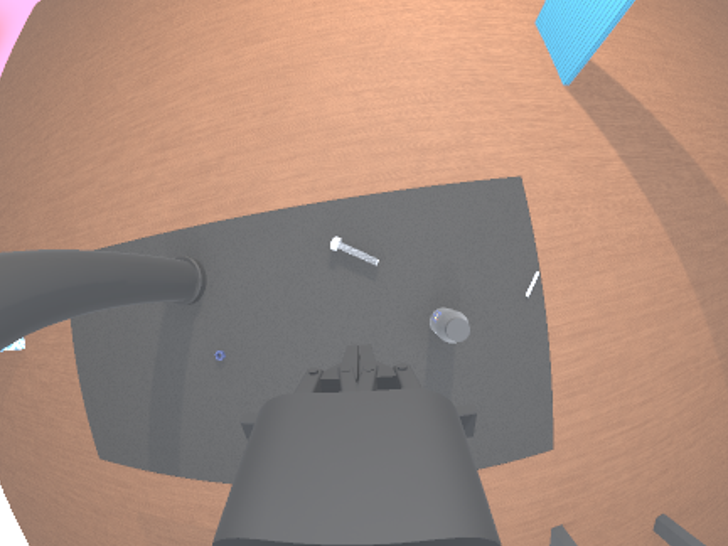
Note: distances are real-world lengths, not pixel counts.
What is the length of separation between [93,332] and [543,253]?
1.564 m

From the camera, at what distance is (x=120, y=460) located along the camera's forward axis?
0.563 m

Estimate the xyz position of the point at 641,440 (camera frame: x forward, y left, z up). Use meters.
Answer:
(1.183, -1.432, -0.912)

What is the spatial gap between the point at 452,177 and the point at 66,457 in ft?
9.884

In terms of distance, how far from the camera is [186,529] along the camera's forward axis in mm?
1357

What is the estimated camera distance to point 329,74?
1.420 metres

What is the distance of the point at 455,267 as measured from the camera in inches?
20.77

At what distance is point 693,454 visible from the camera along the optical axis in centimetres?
112.4

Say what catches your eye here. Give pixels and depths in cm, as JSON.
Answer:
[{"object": "bolt", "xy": [349, 250], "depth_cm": 52.9}, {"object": "bottle", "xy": [450, 327], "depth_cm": 40.1}]

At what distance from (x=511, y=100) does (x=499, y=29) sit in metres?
0.487

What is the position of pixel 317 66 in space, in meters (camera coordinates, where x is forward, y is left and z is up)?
(1.428, 0.238, 1.010)

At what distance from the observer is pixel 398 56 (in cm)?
139.7

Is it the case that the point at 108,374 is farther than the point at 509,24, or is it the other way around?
the point at 509,24

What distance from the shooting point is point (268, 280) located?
552 millimetres

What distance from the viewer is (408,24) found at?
4.610 feet

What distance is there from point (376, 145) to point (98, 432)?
141.9cm

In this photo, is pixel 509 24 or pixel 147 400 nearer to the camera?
pixel 147 400

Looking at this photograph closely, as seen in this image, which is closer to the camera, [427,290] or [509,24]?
[427,290]
